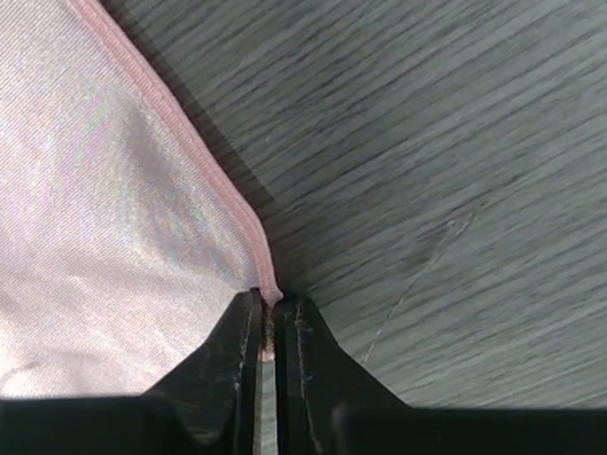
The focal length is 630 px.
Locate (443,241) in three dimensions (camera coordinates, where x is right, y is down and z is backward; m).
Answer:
(0.030, 0.003, -0.139)

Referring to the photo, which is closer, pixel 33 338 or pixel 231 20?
pixel 231 20

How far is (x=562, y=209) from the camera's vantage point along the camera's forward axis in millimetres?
132

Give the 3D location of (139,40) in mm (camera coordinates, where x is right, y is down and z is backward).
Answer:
(-34, -39, -130)

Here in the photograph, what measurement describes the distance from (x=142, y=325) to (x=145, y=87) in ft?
0.199

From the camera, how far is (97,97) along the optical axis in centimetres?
13.4

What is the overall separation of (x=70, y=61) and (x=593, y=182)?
0.111 metres

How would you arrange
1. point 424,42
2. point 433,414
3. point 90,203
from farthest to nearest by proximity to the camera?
1. point 90,203
2. point 424,42
3. point 433,414

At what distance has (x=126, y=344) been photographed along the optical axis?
161 millimetres

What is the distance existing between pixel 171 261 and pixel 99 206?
0.068 feet

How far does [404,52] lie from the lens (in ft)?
0.405

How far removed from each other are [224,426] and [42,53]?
9.6 cm

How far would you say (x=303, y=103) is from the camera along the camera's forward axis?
0.131 meters

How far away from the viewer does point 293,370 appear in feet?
0.329

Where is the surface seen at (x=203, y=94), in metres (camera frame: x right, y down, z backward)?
(-0.021, -0.028, -0.133)

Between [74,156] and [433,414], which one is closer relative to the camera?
[433,414]

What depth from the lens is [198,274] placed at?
5.83 inches

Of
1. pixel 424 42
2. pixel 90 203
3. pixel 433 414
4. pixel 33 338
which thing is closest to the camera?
pixel 433 414

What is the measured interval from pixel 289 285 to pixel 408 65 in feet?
0.187

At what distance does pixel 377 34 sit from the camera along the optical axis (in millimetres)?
123

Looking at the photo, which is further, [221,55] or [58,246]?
[58,246]

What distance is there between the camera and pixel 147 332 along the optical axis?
0.158m

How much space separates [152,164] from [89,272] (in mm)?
34
